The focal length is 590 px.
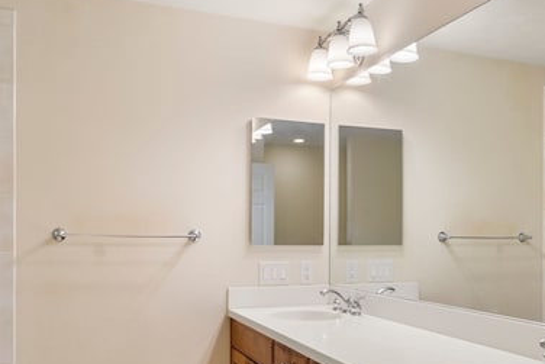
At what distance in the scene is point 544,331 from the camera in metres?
1.60

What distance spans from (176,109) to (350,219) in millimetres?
980

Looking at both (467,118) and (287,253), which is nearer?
(467,118)

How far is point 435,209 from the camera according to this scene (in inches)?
90.2

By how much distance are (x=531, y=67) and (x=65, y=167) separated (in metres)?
1.95

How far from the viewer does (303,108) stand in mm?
3048

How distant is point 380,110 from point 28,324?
5.92 ft

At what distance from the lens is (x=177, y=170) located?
2.84 m

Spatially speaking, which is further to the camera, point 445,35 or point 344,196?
point 344,196

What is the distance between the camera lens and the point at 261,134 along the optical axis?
2957mm

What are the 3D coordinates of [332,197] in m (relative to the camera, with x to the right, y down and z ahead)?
(0.31, 0.08, 3.03)

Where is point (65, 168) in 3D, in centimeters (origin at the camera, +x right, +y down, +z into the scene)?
(-89, -5, 270)

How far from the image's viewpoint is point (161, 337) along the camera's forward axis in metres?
2.75

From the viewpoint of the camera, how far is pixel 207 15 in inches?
116

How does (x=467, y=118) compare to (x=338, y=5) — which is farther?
(x=338, y=5)

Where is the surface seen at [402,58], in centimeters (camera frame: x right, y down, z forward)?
(56, -53, 251)

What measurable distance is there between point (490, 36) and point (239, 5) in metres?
1.27

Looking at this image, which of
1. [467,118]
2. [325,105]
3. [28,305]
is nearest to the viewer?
[467,118]

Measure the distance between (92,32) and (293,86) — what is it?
3.12ft

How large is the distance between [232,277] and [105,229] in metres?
0.62

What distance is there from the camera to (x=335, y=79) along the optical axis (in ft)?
10.0

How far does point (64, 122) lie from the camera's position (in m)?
2.72

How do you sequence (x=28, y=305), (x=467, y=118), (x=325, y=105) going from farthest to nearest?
(x=325, y=105) → (x=28, y=305) → (x=467, y=118)
